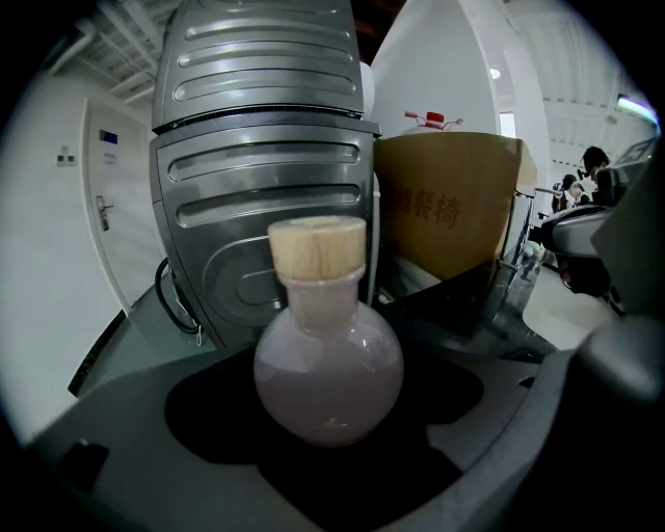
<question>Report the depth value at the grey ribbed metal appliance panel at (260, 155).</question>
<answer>approx. 25.2 centimetres</answer>
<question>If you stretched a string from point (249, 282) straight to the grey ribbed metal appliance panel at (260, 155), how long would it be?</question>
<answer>approx. 27.6 centimetres</answer>
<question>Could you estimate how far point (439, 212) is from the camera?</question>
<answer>approx. 40.6 centimetres</answer>
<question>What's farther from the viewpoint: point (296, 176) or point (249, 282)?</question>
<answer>point (249, 282)</answer>
